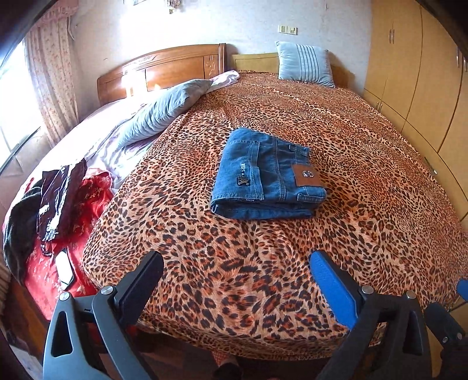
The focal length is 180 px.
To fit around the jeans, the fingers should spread 21.4 centimetres.
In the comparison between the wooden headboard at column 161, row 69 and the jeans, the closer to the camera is the jeans.
